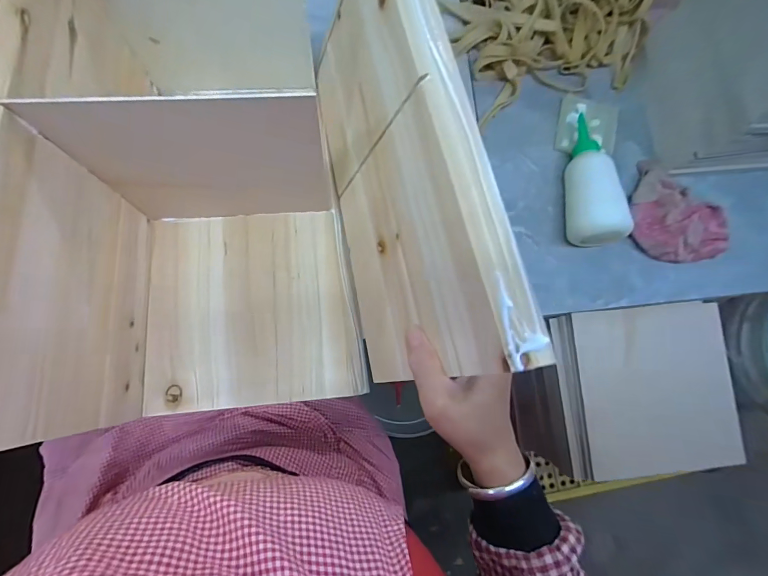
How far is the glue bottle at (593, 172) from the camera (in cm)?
45.4
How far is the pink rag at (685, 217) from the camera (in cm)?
47.3
